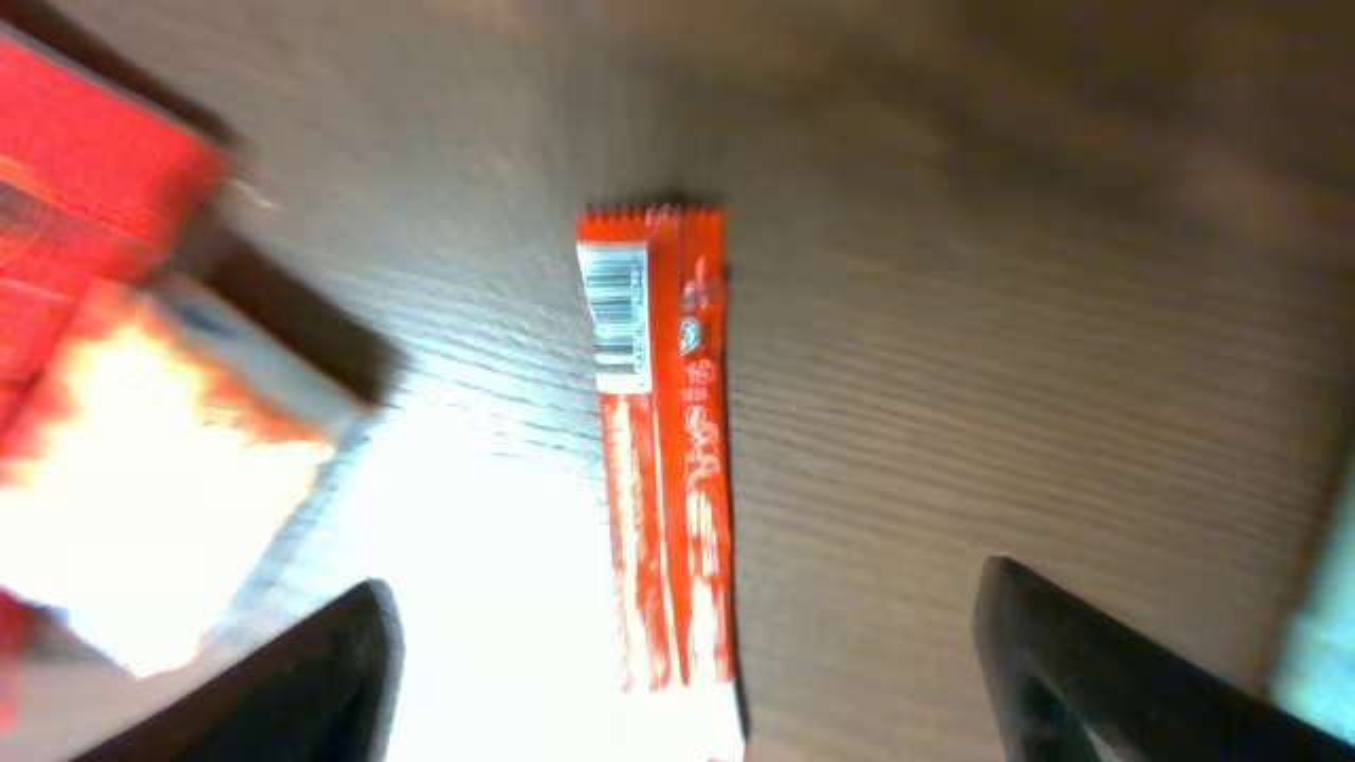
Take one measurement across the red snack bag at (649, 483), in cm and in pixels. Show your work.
Actual size: about 3.0 cm
Edge pixels: (608, 485), (727, 481)
Apparent size = sqrt((727 - 608)^2 + (485 - 481)^2) = 119 px
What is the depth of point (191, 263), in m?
0.161
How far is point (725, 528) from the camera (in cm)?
17.7
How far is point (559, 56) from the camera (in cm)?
15.1
